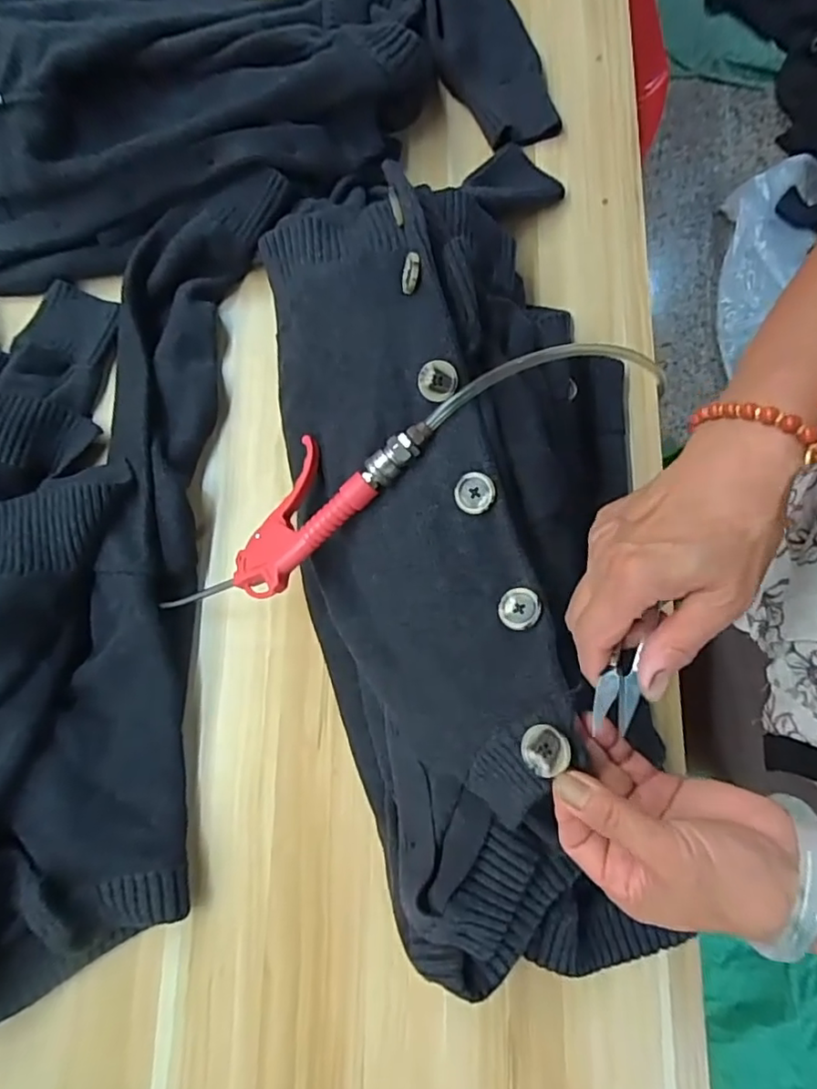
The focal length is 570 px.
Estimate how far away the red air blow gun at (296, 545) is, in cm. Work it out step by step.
Opposite edges: (160, 608), (431, 431)
Actual size ~ 24.0 cm
Size in pixels = sqrt((431 - 160)**2 + (608 - 431)**2) = 324 px
Distance from the camera = focal length * actual size / size in pixels = 570 * 24.0 / 324 = 42.2 cm
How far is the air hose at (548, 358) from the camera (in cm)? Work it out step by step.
Opposite edges: (425, 420), (664, 377)
Actual size ~ 18.6 cm
Size in pixels = sqrt((664 - 425)**2 + (420 - 377)**2) = 243 px
Distance from the camera = focal length * actual size / size in pixels = 570 * 18.6 / 243 = 43.6 cm
